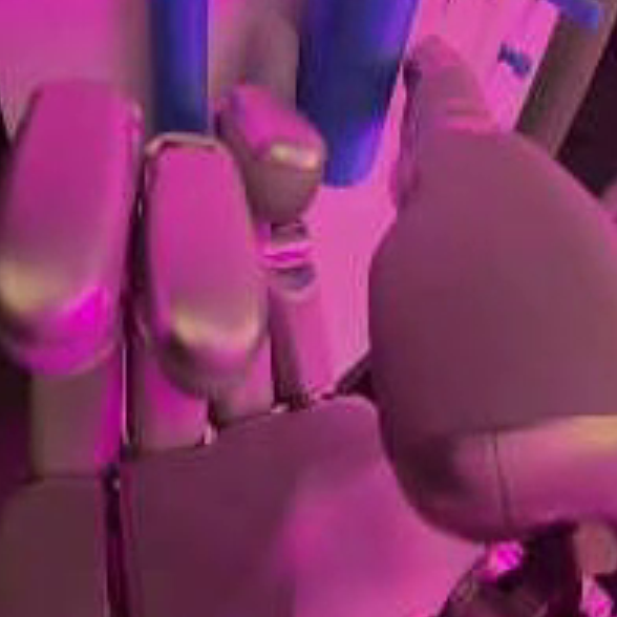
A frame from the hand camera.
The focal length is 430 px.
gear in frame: false
thinner blue peg position in the image: [177, 36]
